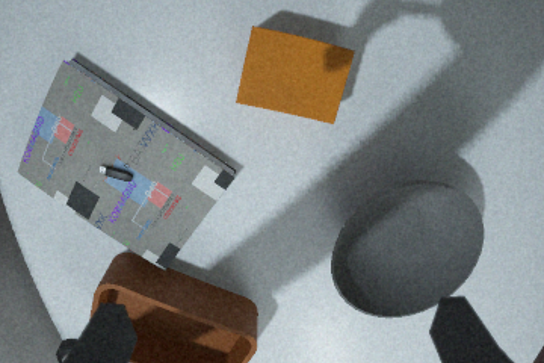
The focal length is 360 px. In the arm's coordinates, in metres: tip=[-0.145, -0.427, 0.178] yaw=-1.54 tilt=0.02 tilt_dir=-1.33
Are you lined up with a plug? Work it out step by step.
Plug: at (117, 173)
Spot straight below the gripper: (272, 117)
Error right in the image ≈ -0.153 m
Error up in the image ≈ -0.039 m
Image right, in the arm's axes = (cos(yaw), sin(yaw)) = (cos(-1.54), sin(-1.54)) = (0.031, -1.000)
Image up, in the arm's axes = (-sin(yaw), cos(yaw)) = (1.000, 0.031)
Move = error right × image right + error up × image up = -0.153 × (0.031, -1.000) + (-0.039) × (1.000, 0.031) = (-0.044, 0.152) m
Target = tip + move = (-0.145, -0.427) + (-0.044, 0.152) = (-0.189, -0.275) m
Distance to move = √((-0.044)² + 0.152²) = 0.158 m
Lined up (within 0.02 m)? 0.158 ≥ 0.02, so no
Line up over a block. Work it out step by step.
Block: at (293, 74)
Spot straight below the gripper: (272, 117)
Error right in the image ≈ 0.017 m
Error up in the image ≈ 0.046 m
Image right, in the arm's axes = (cos(yaw), sin(yaw)) = (cos(-1.54), sin(-1.54)) = (0.031, -1.000)
Image up, in the arm's axes = (-sin(yaw), cos(yaw)) = (1.000, 0.031)
Move = error right × image right + error up × image up = 0.017 × (0.031, -1.000) + 0.046 × (1.000, 0.031) = (0.047, -0.016) m
Target = tip + move = (-0.145, -0.427) + (0.047, -0.016) = (-0.098, -0.443) m
Distance to move = √(0.047² + (-0.016)²) = 0.050 m
Already lined up (within 0.02 m)? 0.050 ≥ 0.02, so no
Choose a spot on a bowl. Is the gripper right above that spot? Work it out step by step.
Bowl: at (407, 248)
Spot straight below the gripper: (272, 117)
Error right in the image ≈ 0.155 m
Error up in the image ≈ -0.154 m
Image right, in the arm's axes = (cos(yaw), sin(yaw)) = (cos(-1.54), sin(-1.54)) = (0.031, -1.000)
Image up, in the arm's axes = (-sin(yaw), cos(yaw)) = (1.000, 0.031)
Move = error right × image right + error up × image up = 0.155 × (0.031, -1.000) + (-0.154) × (1.000, 0.031) = (-0.149, -0.160) m
Target = tip + move = (-0.145, -0.427) + (-0.149, -0.160) = (-0.294, -0.587) m
Distance to move = √((-0.149)² + (-0.160)²) = 0.219 m
Lined up (within 0.02 m)? 0.219 ≥ 0.02, so no
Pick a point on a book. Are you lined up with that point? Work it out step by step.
Book: at (129, 142)
Spot straight below the gripper: (272, 117)
Error right in the image ≈ -0.137 m
Error up in the image ≈ -0.012 m
Image right, in the arm's axes = (cos(yaw), sin(yaw)) = (cos(-1.54), sin(-1.54)) = (0.031, -1.000)
Image up, in the arm's axes = (-sin(yaw), cos(yaw)) = (1.000, 0.031)
Move = error right × image right + error up × image up = -0.137 × (0.031, -1.000) + (-0.012) × (1.000, 0.031) = (-0.016, 0.137) m
Target = tip + move = (-0.145, -0.427) + (-0.016, 0.137) = (-0.161, -0.290) m
Distance to move = √((-0.016)² + 0.137²) = 0.138 m
Lined up (within 0.02 m)? 0.138 ≥ 0.02, so no
